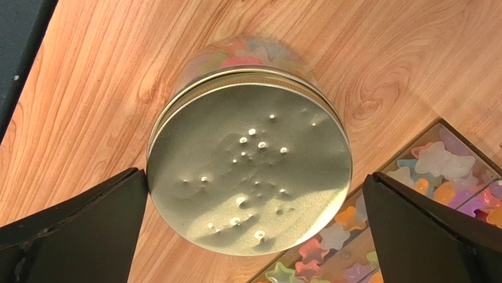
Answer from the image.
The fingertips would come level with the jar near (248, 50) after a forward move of 5.1 cm.
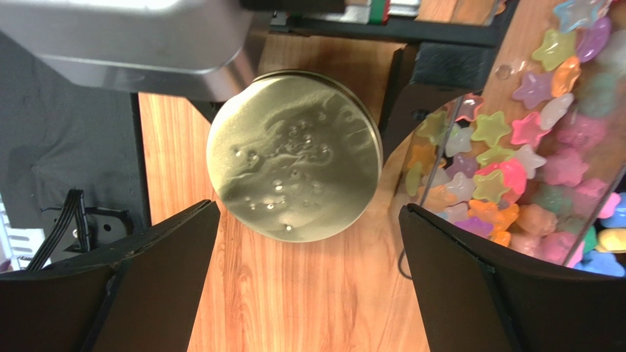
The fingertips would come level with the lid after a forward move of 1.6 cm.
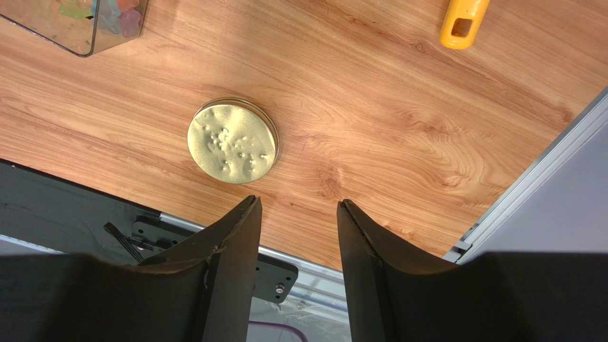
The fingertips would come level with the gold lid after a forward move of 11.5 cm.
